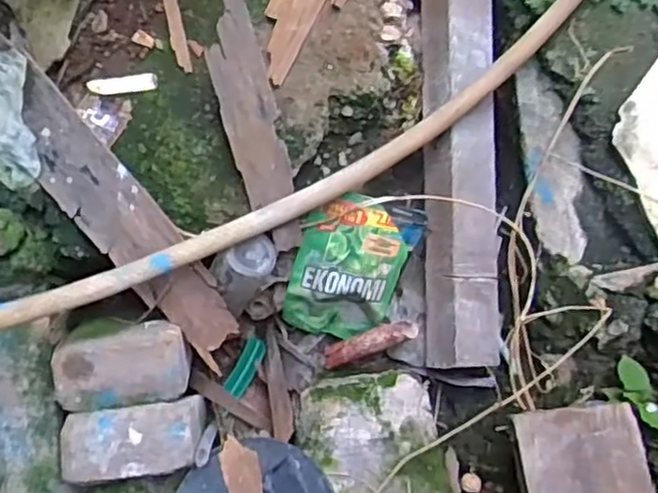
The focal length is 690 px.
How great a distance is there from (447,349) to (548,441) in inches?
4.38

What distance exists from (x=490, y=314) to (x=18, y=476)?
429 mm

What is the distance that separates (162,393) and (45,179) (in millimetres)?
205

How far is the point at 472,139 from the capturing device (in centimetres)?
63.2

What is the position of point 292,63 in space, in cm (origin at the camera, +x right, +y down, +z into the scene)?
(-3.1, -15.7, 58.2)

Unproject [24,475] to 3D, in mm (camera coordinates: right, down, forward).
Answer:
(-256, 192, 573)

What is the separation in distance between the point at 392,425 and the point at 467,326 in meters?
0.11

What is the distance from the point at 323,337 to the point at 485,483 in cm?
19.6

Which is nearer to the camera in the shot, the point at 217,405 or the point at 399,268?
the point at 399,268

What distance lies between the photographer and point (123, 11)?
59.1 cm

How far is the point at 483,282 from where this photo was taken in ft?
2.05

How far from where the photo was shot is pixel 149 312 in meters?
0.60

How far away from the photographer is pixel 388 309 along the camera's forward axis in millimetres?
653

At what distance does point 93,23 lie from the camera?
583 mm

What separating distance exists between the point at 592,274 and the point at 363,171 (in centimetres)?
21.5

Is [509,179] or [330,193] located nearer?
[330,193]

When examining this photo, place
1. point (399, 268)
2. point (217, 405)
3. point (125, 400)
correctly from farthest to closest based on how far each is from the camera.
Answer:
point (217, 405)
point (399, 268)
point (125, 400)

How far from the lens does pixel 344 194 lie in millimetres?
600

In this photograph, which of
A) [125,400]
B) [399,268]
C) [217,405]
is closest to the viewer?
[125,400]

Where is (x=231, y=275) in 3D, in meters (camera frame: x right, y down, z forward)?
(-0.083, 0.024, 0.583)

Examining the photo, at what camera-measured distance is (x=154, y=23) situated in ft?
1.95

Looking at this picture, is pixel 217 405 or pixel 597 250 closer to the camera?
pixel 597 250

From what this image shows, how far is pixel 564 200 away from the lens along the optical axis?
63.3cm
